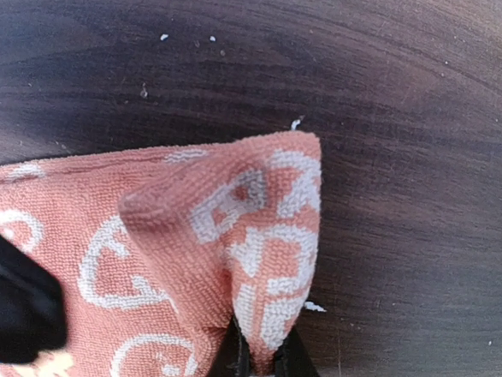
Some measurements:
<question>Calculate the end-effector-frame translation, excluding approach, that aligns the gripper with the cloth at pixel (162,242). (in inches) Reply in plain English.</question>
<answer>Needs 1.0 inches to the left and 1.8 inches up to point at the cloth at pixel (162,242).</answer>
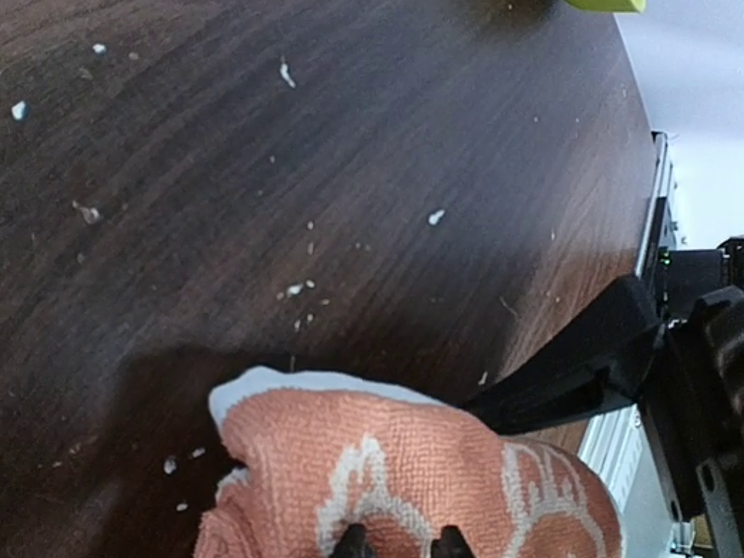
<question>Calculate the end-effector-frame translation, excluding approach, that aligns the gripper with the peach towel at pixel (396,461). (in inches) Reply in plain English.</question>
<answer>Needs 0.1 inches to the left and 0.6 inches up to point at the peach towel at pixel (396,461).</answer>
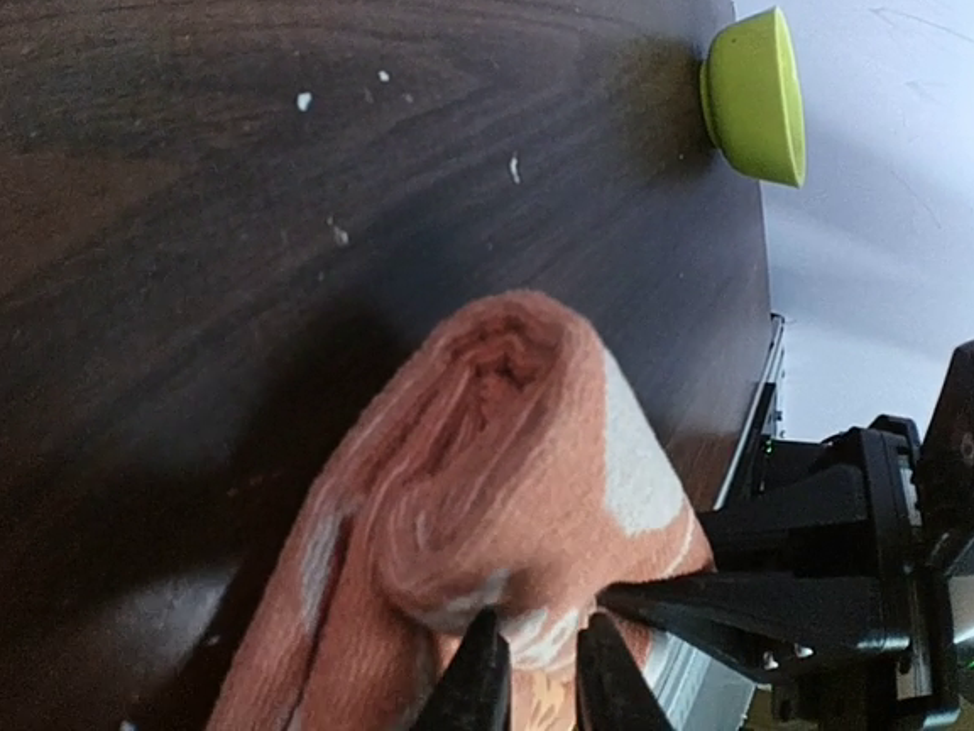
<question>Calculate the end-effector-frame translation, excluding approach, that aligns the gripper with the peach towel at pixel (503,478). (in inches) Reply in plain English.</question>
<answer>Needs 0.3 inches to the left and 1.3 inches up to point at the peach towel at pixel (503,478).</answer>
